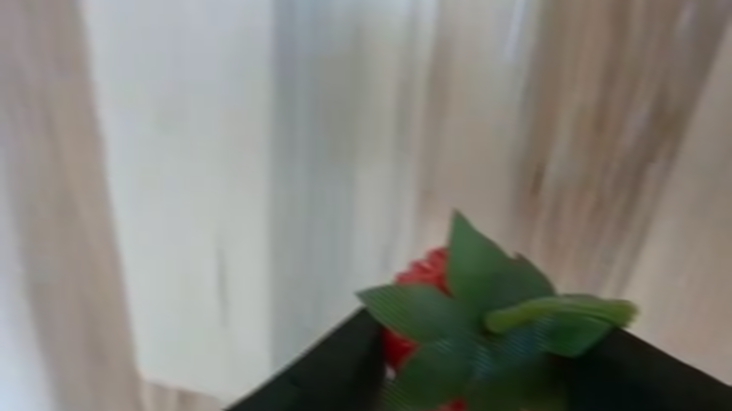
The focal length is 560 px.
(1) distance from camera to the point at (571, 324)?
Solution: approximately 86 mm
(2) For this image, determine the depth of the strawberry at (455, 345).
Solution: approximately 87 mm
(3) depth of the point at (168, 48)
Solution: approximately 128 mm
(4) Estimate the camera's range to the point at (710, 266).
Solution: approximately 119 mm
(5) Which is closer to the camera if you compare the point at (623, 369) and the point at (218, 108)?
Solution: the point at (623, 369)
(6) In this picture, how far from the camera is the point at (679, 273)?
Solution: approximately 121 mm
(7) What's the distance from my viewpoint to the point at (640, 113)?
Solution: approximately 109 mm
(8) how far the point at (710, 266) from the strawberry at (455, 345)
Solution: approximately 72 mm
